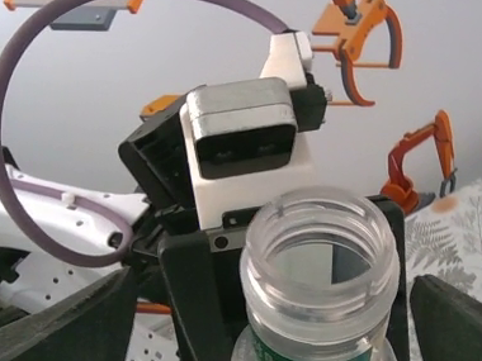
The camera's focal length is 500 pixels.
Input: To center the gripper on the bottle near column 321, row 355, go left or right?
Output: Right
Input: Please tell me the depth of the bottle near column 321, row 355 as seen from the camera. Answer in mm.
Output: 147 millimetres
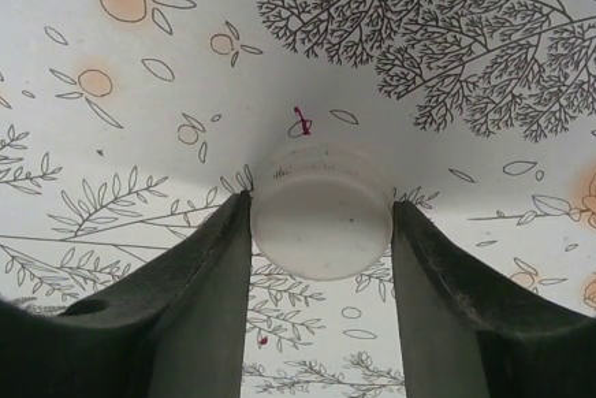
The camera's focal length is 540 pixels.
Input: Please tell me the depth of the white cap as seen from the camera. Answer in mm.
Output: 131 millimetres
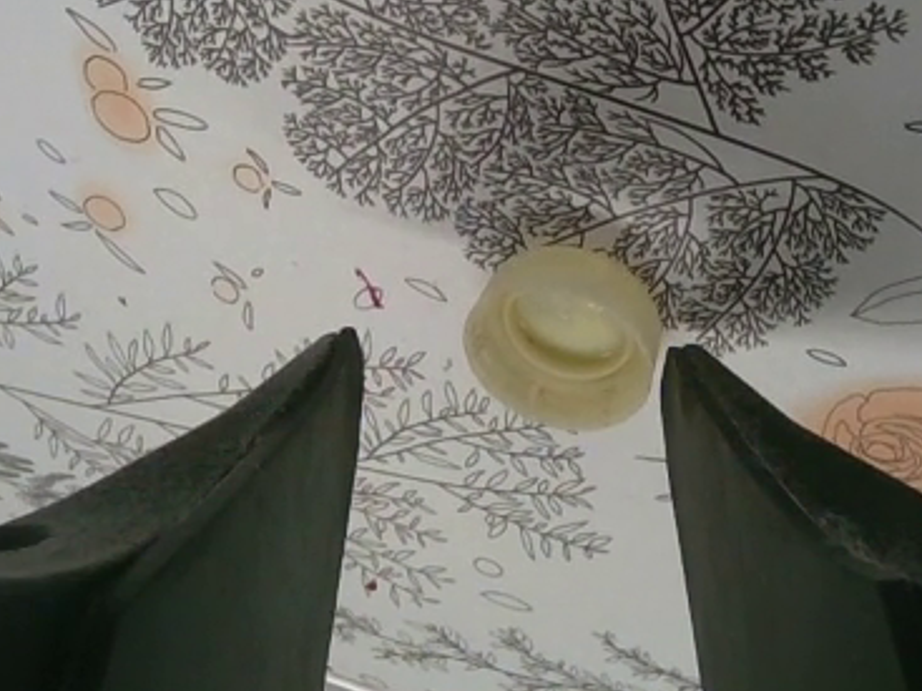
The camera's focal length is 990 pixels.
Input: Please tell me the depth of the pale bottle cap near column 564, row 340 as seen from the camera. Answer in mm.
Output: 160 millimetres
